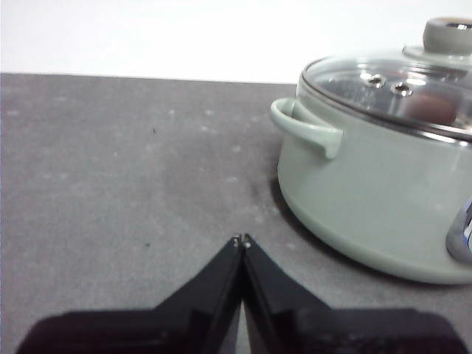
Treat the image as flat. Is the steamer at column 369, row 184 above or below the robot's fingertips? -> above
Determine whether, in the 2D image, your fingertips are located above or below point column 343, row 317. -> above
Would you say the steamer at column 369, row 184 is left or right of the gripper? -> right
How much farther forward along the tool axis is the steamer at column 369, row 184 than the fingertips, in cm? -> 11.5
